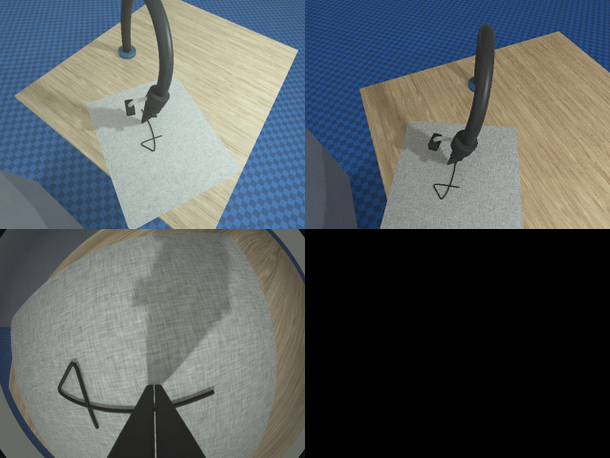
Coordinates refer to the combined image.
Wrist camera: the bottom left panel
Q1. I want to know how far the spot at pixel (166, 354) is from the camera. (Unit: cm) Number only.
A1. 10.4

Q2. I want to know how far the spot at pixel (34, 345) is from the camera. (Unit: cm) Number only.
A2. 11.4

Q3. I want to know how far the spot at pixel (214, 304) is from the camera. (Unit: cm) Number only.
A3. 10.1

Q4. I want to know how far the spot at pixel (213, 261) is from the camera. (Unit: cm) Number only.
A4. 10.1

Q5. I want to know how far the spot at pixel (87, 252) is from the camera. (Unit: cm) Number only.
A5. 10.9

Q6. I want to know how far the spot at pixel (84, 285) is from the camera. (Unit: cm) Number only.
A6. 10.8

